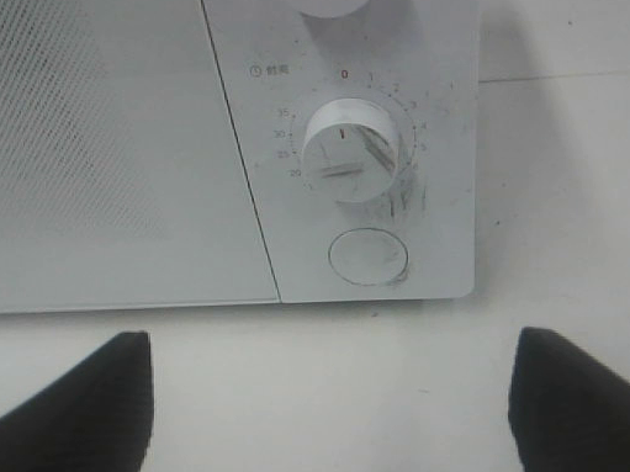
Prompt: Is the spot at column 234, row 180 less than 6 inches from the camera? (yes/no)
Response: No

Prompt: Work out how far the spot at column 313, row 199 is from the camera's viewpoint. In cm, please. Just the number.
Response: 25.9

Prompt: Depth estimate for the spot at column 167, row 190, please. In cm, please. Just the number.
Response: 26.7

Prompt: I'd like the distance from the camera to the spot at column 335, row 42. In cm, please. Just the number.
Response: 21.3

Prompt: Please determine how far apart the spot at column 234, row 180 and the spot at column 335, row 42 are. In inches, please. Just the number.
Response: 3.0

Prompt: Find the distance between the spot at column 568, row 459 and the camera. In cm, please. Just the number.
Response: 9.8

